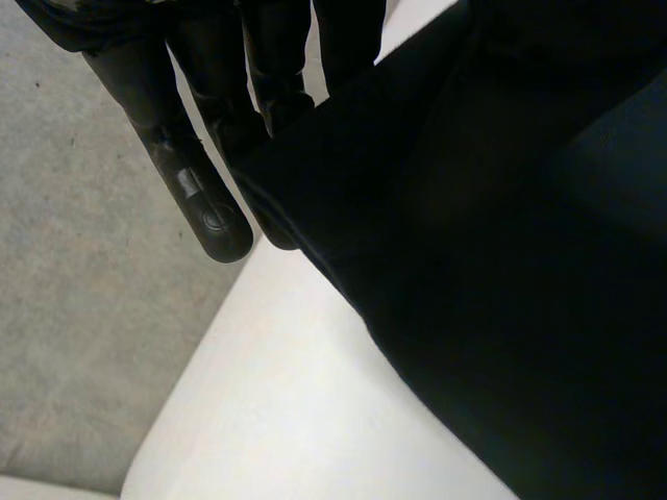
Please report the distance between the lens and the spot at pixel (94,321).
Its depth is about 52.5 cm.
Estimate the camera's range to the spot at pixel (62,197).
The depth is 48.7 cm.
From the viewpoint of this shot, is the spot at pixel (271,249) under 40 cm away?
No
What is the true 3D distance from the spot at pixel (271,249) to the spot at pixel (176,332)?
18.2 cm
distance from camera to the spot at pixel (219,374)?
Its depth is about 47.8 cm.
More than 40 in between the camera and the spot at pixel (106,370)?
No
